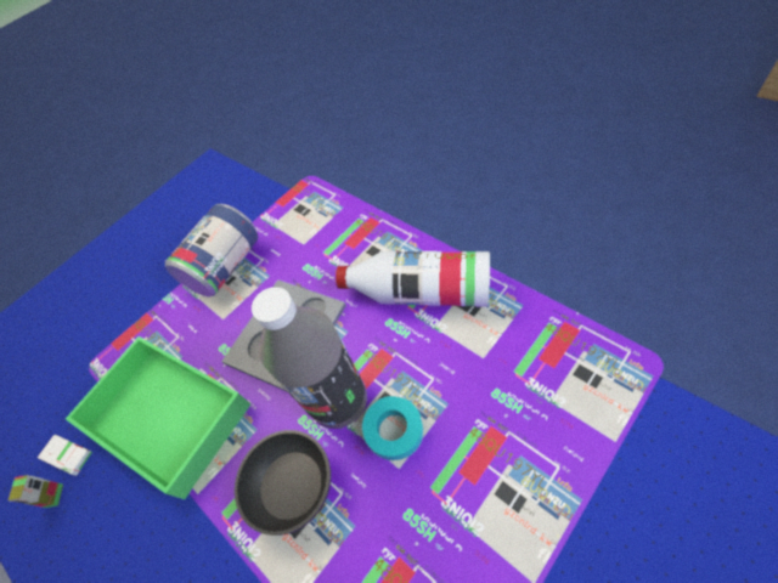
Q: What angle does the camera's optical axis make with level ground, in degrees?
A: 55
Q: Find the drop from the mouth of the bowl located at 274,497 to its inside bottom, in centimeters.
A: 3
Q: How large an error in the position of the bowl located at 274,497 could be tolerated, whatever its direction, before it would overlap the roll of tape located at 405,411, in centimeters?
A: 4
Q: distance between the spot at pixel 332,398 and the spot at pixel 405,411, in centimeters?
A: 9
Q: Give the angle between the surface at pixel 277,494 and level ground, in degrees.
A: 0
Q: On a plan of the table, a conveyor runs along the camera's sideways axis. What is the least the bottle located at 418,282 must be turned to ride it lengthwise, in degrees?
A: 7
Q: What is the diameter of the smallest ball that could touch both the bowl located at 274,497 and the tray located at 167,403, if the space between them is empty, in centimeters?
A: 5
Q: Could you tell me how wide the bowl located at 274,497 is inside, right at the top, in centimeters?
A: 9
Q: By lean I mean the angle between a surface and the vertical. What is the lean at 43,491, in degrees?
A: 0
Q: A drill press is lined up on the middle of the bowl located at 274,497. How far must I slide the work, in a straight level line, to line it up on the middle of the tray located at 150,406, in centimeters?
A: 18
